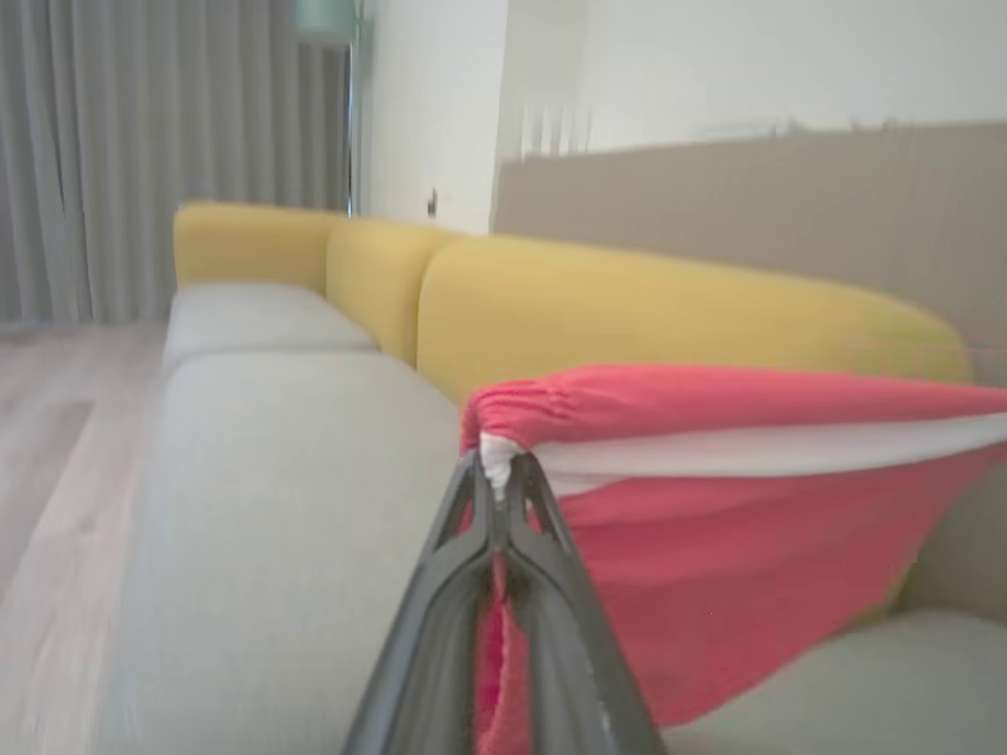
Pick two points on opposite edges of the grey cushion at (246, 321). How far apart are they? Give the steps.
True span ≈ 57.3 cm
Edge pixels: (169, 332), (337, 309)
Span in pixels = √((337 − 169)² + (332 − 309)²) = 170 px
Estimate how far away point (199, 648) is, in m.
0.452
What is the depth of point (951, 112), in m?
0.836
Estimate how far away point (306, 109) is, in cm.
309.5
